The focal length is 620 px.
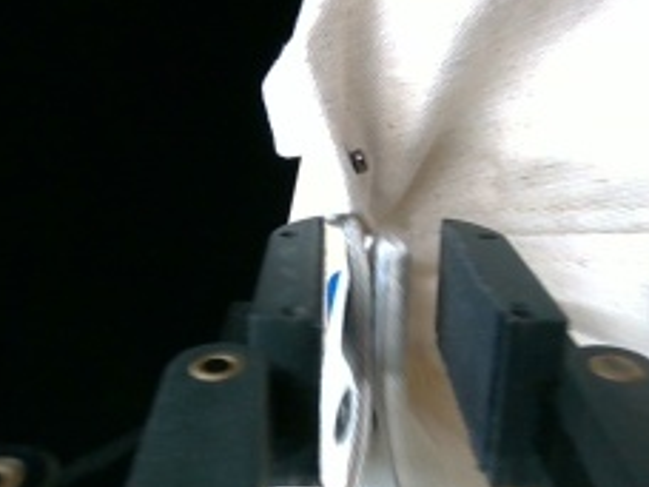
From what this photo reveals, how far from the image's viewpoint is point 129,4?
3.320ft

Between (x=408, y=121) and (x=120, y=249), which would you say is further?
(x=120, y=249)

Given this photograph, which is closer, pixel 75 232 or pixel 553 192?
pixel 553 192

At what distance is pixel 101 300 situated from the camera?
107.8 cm

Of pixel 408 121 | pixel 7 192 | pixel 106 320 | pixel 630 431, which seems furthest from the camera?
pixel 106 320

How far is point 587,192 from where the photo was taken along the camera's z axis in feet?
0.490

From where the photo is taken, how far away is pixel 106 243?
106.4cm

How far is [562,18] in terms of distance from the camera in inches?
5.85

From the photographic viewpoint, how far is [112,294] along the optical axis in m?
1.085

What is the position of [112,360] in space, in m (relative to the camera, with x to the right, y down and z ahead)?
(-0.380, 0.209, 1.110)

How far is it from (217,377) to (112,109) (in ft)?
3.418

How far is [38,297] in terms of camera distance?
1.024m

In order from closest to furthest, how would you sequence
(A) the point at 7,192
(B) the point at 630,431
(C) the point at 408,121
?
(B) the point at 630,431, (C) the point at 408,121, (A) the point at 7,192

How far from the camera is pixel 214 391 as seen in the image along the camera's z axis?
2.74 inches

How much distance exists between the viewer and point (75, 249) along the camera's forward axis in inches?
40.87

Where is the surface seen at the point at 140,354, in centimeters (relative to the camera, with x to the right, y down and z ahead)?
(-33.6, 20.3, 113.4)

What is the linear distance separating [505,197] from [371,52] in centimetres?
5.0

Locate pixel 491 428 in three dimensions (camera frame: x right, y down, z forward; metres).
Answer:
(0.021, 0.024, 0.079)

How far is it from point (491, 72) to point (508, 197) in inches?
1.24

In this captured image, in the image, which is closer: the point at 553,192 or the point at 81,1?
the point at 553,192

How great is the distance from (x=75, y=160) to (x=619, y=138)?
994mm

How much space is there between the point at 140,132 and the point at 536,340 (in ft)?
3.482
